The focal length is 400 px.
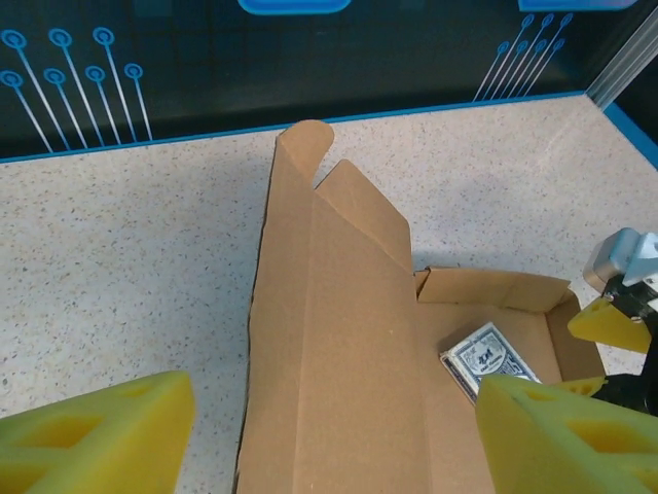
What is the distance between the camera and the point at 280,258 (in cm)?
22.6

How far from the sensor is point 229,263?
0.418m

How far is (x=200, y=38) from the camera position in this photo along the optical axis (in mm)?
419

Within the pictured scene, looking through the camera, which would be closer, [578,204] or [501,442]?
[501,442]

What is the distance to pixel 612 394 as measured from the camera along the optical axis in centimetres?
23.8

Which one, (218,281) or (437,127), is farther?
(437,127)

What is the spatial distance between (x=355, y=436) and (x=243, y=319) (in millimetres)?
180

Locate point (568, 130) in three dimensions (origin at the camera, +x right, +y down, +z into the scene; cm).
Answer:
(39.0, -19.0, 64.7)

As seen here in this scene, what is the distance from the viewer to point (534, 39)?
23.20 inches

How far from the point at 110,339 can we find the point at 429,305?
0.314 meters

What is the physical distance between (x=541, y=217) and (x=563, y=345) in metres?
0.185

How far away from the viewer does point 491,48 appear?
576 mm

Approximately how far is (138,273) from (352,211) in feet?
0.745

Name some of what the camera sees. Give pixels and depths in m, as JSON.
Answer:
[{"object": "shallow tray", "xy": [514, 309], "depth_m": 0.447}, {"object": "long lid panel", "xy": [329, 340], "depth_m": 0.252}]

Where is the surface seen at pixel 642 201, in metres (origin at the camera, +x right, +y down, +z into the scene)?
(0.464, -0.067, 0.587)

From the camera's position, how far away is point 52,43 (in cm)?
37.3

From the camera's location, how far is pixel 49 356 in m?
0.342

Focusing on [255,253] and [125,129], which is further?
[125,129]
